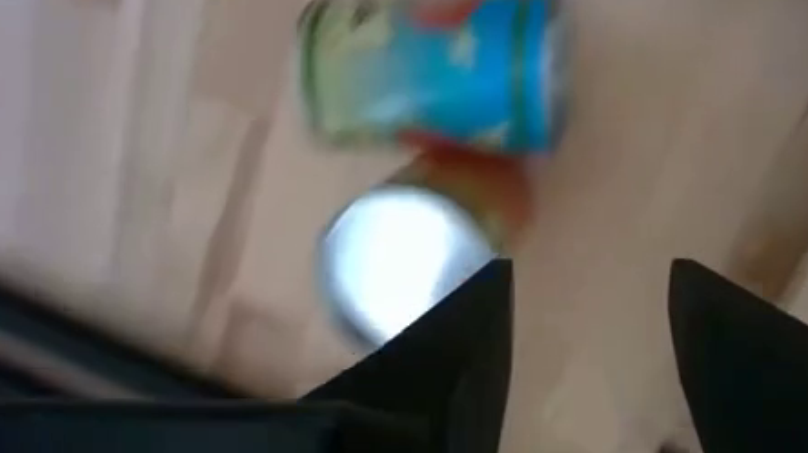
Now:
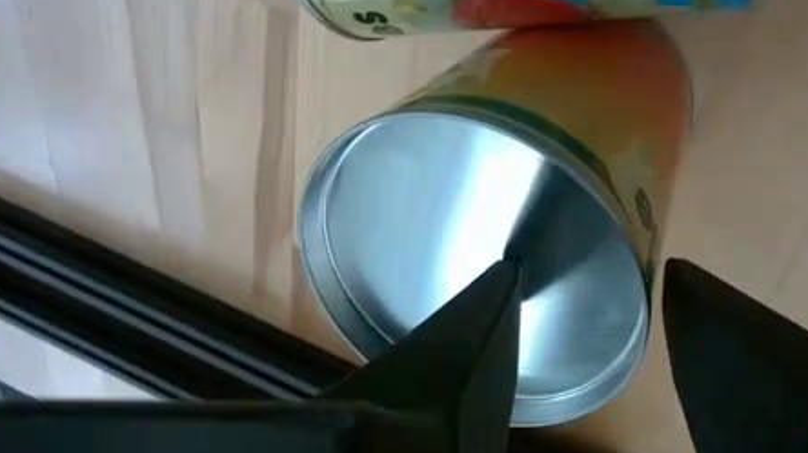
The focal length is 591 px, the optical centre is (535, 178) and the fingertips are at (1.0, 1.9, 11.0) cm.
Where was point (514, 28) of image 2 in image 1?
[428, 150]
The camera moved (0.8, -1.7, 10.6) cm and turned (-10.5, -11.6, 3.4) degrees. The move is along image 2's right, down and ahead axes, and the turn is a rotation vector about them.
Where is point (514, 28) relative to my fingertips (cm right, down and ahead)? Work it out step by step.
Same point in image 1: (428, 150)
Lens distortion: small
With the camera's turn undone = (428, 150) rotated by (10.5, 11.6, -3.4) degrees = (543, 43)
Parallax in x = 543 - 514 = 29 px
Pixels from centre = 543 - 535 = 8 px
Depth = (focal length * move right - pixels from centre * move ahead) / parallax = (591 * 0.8 - 8 * 10.6) / 29 = (472.8 - 84.8) / 29 = 388 / 29 = 13.4 cm
Right of the camera = (x - centre x) * depth / focal length = (514 - 535) * 13.4 / 591 = -0.5 cm
Down from the camera = (y - centre y) * depth / focal length = (28 - 178) * 13.4 / 591 = -3.4 cm
From the fingertips = (right, down, depth) - fingertips = (-0.5, -3.4, 13.4) - (1.0, 1.9, 11.0) = (-1.5, -5.3, 2.4) cm
Between the fingers? no
